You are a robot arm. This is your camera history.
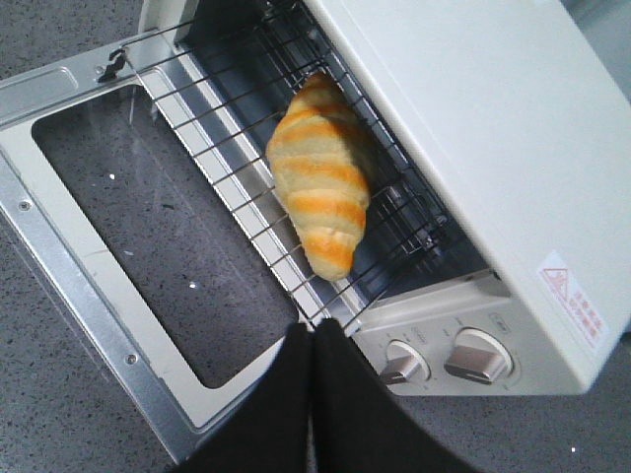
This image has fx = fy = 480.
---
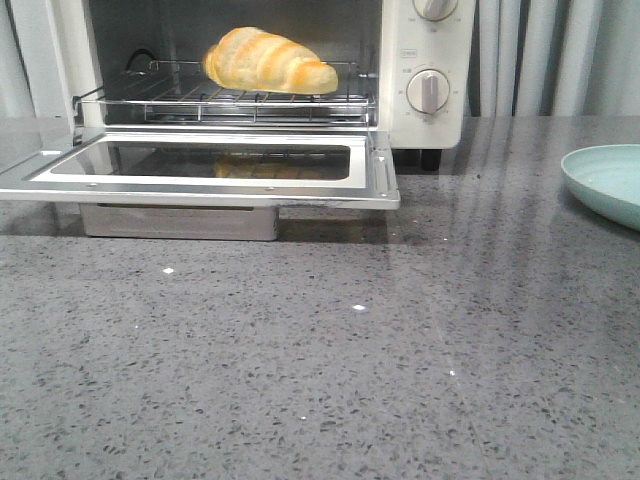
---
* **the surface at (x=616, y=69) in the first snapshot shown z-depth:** 43.4 centimetres
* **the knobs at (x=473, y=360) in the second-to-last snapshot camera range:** 27.6 centimetres
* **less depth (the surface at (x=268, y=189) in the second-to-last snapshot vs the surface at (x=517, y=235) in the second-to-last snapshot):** The surface at (x=517, y=235) in the second-to-last snapshot
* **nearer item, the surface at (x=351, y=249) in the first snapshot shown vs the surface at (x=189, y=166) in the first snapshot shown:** The surface at (x=351, y=249) in the first snapshot shown
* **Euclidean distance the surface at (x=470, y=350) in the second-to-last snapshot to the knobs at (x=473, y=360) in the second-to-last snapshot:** 0.7 centimetres
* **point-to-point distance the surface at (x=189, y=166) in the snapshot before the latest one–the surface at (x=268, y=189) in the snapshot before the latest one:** 7.2 centimetres
